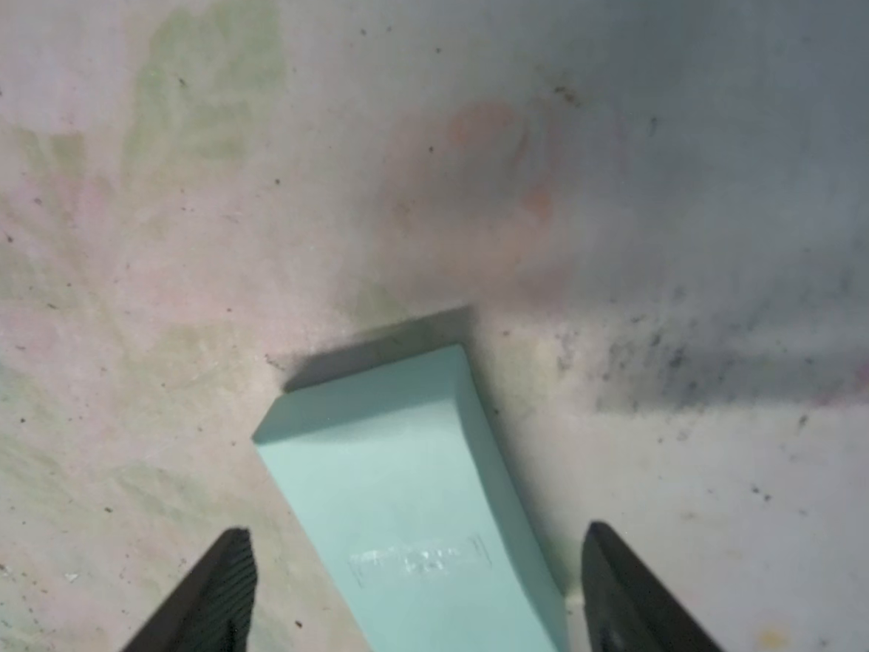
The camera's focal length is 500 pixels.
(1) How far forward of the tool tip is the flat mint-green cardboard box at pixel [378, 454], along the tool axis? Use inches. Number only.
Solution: 0.7
